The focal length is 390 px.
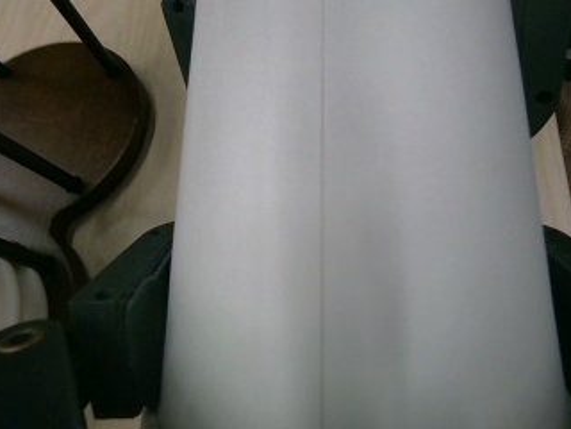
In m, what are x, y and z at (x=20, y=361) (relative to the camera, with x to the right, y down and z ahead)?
(-0.035, 0.019, 0.053)

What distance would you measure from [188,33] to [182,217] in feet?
0.177

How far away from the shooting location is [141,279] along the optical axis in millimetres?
64

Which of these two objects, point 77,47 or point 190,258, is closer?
point 190,258

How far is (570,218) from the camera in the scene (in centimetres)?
14.6

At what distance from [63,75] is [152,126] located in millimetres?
57

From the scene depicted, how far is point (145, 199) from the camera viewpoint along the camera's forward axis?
0.185 metres

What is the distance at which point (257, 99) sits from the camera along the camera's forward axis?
0.191 ft

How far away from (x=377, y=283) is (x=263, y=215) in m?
0.018

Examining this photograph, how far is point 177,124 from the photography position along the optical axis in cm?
19.8

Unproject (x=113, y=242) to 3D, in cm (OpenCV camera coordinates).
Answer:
(-7.8, 1.3, 17.9)

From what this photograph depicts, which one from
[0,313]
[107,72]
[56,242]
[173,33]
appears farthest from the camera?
[107,72]

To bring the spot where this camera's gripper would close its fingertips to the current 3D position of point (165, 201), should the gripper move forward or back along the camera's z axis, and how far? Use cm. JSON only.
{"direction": "forward", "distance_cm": 7.1}

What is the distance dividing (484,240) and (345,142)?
0.93 inches

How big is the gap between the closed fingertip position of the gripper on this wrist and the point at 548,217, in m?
0.095

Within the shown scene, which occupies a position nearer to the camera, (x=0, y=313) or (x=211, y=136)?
(x=211, y=136)

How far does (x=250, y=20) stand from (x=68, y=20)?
0.151 meters

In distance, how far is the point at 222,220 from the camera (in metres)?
0.057

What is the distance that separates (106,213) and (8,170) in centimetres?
5.2

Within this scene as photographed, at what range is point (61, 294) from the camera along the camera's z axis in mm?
161

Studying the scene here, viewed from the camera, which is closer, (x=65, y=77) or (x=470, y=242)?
(x=470, y=242)

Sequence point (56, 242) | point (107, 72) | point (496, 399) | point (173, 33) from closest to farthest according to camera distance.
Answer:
point (496, 399)
point (173, 33)
point (56, 242)
point (107, 72)

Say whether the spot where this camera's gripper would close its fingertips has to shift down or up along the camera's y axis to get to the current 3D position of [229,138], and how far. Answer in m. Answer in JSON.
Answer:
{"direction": "up", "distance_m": 0.018}

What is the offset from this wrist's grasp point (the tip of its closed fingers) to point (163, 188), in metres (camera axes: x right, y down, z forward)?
(-0.075, -0.019, 0.074)

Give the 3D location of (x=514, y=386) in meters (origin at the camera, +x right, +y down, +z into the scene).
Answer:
(0.031, 0.023, 0.050)

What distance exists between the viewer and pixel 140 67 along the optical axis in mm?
217

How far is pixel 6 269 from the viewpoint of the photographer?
5.80 inches
